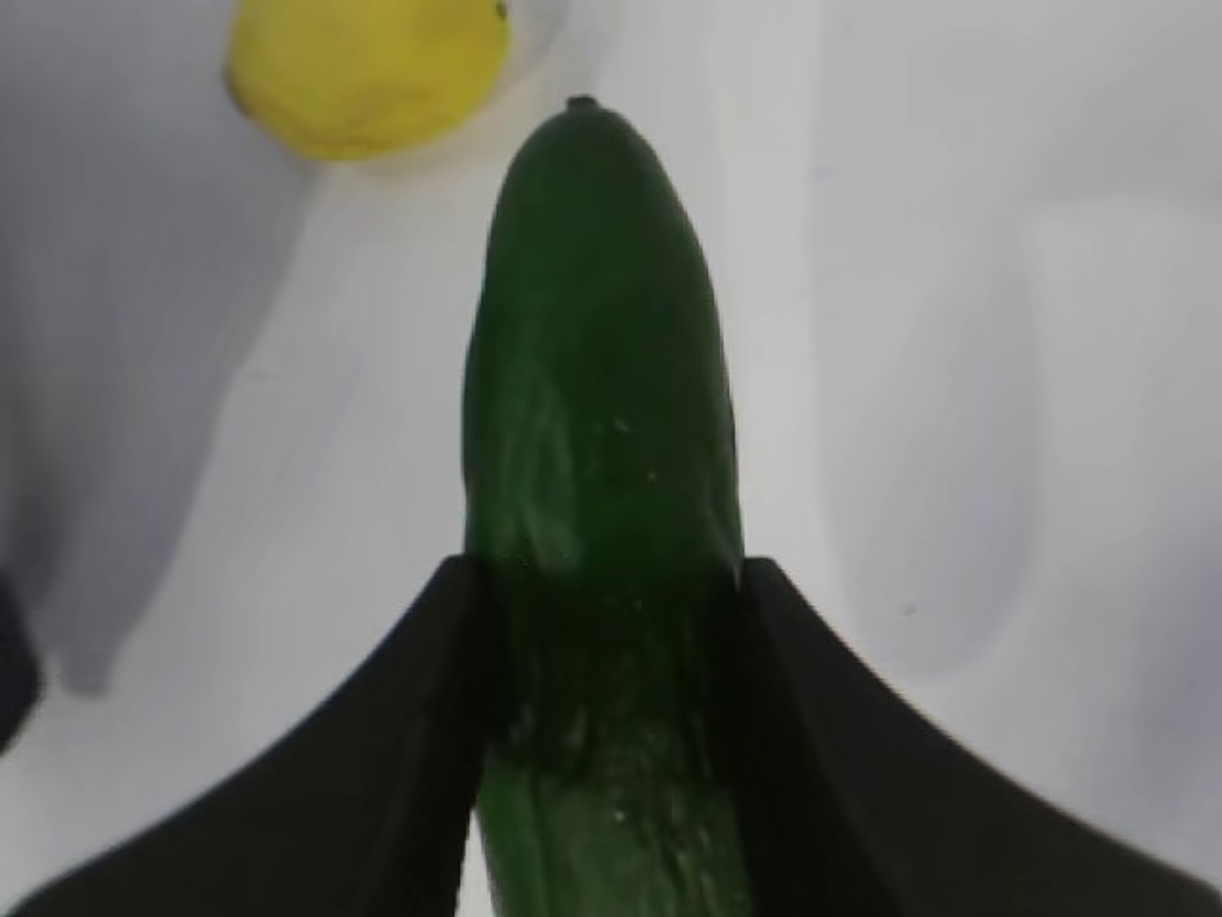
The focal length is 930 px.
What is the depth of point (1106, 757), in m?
0.248
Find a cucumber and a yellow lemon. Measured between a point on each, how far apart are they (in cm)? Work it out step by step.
Cucumber: at (602, 362), depth: about 10.5 cm
Yellow lemon: at (363, 65), depth: about 23.9 cm
Offset across the image: about 10.4 cm
Depth offset = 23.9 - 10.5 = 13.4 cm
Distance = sqrt(offset across the image^2 + depth offset^2) = sqrt(10.4^2 + 13.4^2) = 17.0 cm
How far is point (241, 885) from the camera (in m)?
0.058
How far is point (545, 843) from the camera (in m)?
0.104
